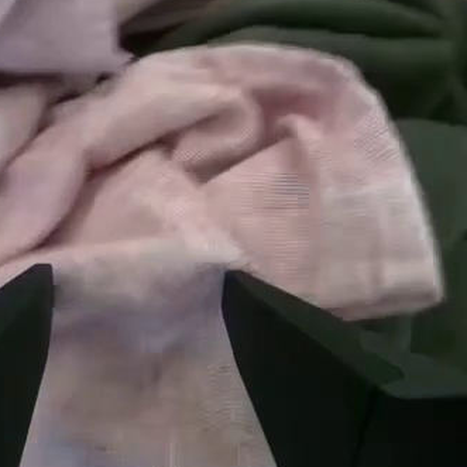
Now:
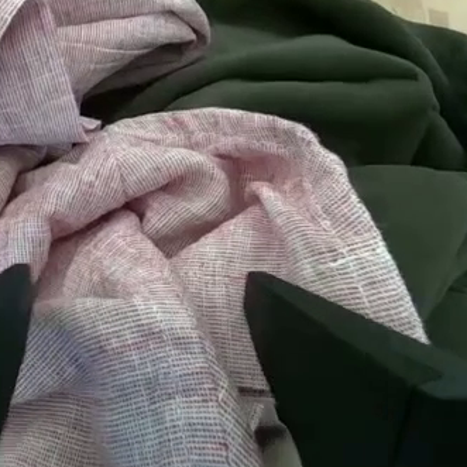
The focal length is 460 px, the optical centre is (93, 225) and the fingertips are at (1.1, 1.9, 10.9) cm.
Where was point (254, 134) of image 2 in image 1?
[290, 71]
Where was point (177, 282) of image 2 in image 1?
[206, 213]
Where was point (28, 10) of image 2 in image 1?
out of view
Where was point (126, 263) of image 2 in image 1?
[156, 195]
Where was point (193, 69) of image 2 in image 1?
[221, 14]
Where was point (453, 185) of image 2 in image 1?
out of view
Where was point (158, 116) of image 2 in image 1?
[192, 52]
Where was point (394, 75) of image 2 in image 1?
[416, 32]
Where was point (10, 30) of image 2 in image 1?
out of view
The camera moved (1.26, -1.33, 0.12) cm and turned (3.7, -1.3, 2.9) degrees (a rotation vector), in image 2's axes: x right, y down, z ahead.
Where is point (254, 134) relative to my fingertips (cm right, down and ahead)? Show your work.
In image 1: (290, 71)
Lens distortion: small
With the camera's turn undone = (290, 71) rotated by (-3.7, 1.3, -2.9) degrees = (291, 92)
Parallax in y = 92 - 134 = -42 px
Pixels from centre = 92 - 225 = -133 px
Depth = (focal length * move down - pixels from centre * move ahead) / parallax = (460 * (-1.33) - (-133) * 0.12) / (-42) = (-611.8 - (-15.96)) / (-42) = -595.84 / (-42) = 14.2 cm
Right of the camera = (x - centre x) * depth / focal length = (254 - 93) * 14.2 / 460 = 5.0 cm
Down from the camera = (y - centre y) * depth / focal length = (134 - 225) * 14.2 / 460 = -2.8 cm
Offset = (right, down, depth) - fingertips = (5.0, -2.8, 14.2) - (1.1, 1.9, 10.9) = (3.9, -4.7, 3.3) cm
Between the fingers? no
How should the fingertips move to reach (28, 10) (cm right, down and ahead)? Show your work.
In image 1: out of view, so can't triangulate
Estimated depth ≈ 13.7 cm
Right of the camera = (x - centre x) * depth / focal length = (28 - 93) * 13.7 / 460 = -1.9 cm
Down from the camera = (y - centre y) * depth / focal length = (10 - 225) * 13.7 / 460 = -6.4 cm
Offset = (right, down, depth) - fingertips = (-1.9, -6.4, 13.7) - (1.1, 1.9, 10.9) = (-3.0, -8.3, 2.8) cm
Between the fingers? no
